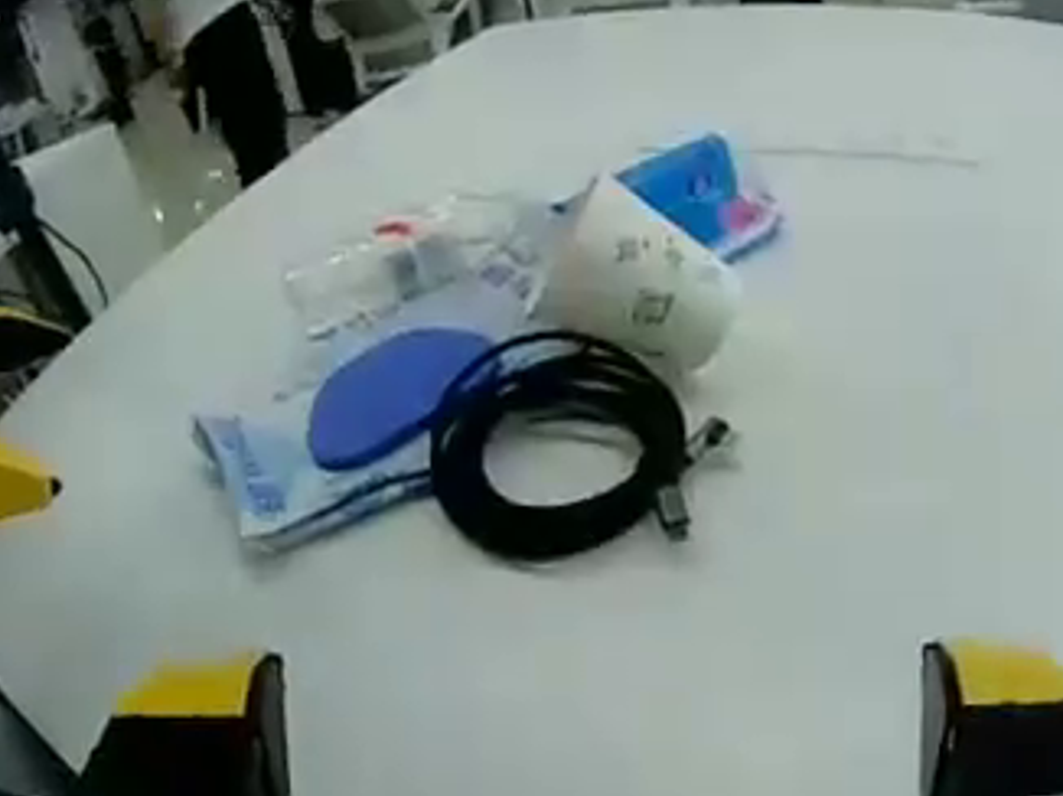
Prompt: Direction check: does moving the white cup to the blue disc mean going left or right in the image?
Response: left

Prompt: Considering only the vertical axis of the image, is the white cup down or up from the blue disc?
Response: up

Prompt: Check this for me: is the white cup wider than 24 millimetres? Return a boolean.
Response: True

